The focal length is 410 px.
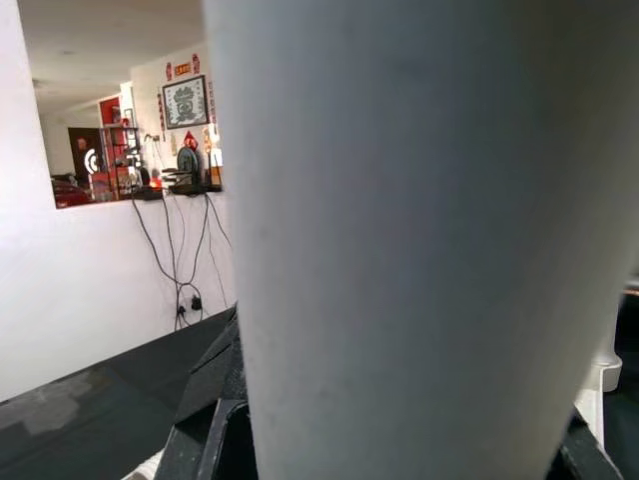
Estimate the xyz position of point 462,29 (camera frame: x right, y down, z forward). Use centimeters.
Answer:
(1.3, -1.9, 3.6)

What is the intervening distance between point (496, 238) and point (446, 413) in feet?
0.076

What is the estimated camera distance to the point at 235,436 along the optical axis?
2.52 inches

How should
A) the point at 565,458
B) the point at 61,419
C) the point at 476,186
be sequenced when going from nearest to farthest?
the point at 476,186 < the point at 565,458 < the point at 61,419

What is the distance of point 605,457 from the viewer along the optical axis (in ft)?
0.203

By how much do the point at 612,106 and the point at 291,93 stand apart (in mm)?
32

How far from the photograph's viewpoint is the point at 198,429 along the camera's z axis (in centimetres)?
6.4

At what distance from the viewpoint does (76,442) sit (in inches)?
19.83

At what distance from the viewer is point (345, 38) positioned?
37 millimetres

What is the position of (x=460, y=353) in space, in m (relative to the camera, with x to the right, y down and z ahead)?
(0.017, 0.014, 0.047)

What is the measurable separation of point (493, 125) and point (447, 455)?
0.042 meters

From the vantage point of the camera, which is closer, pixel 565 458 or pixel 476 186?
pixel 476 186

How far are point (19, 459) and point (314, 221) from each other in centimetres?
62.4

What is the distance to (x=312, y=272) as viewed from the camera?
46mm

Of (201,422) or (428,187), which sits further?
(201,422)

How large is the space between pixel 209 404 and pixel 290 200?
0.137 ft

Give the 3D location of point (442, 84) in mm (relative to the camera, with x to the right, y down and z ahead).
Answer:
(12, -14, 38)

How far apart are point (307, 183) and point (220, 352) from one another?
0.052m

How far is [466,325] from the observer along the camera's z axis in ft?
0.151

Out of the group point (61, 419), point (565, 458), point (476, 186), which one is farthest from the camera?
point (61, 419)

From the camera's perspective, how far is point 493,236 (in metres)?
0.042

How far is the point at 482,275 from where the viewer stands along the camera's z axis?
0.044m

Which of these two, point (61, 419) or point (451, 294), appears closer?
point (451, 294)
